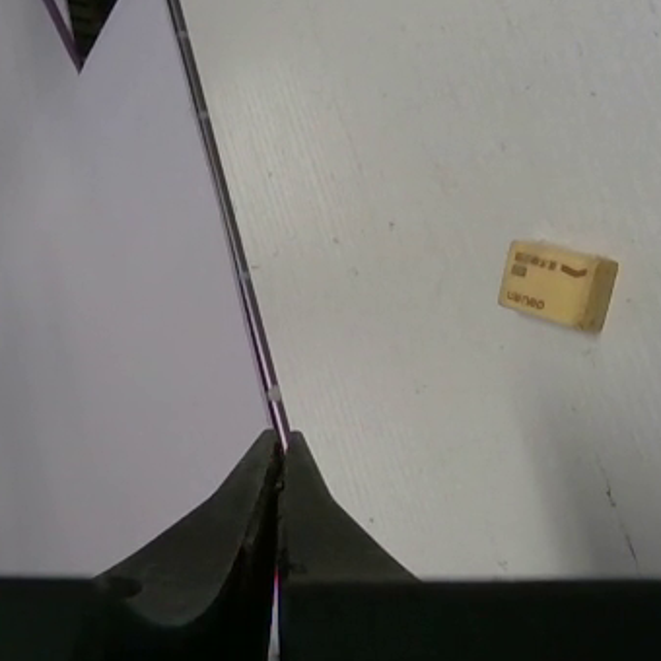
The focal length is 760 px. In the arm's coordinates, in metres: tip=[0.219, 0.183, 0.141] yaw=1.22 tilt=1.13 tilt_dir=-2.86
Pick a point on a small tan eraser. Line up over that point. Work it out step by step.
Small tan eraser: pixel (556, 284)
Where the gripper would land: (627, 404)
Error right in the picture ≈ -0.018 m
Error up in the picture ≈ 0.036 m
Picture right, in the arm's axes = (cos(yaw), sin(yaw)) = (cos(1.22), sin(1.22)) = (0.344, 0.939)
Picture up, in the arm's axes = (-sin(yaw), cos(yaw)) = (-0.939, 0.344)
Move = error right × picture right + error up × picture up = -0.018 × (0.344, 0.939) + 0.036 × (-0.939, 0.344) = (-0.040, -0.005) m
New position = tip + move = (0.219, 0.183) + (-0.040, -0.005) = (0.179, 0.178) m
Length of the move = √((-0.040)² + (-0.005)²) = 0.040 m
Already lined up (within 0.02 m)? 0.040 ≥ 0.02, so no
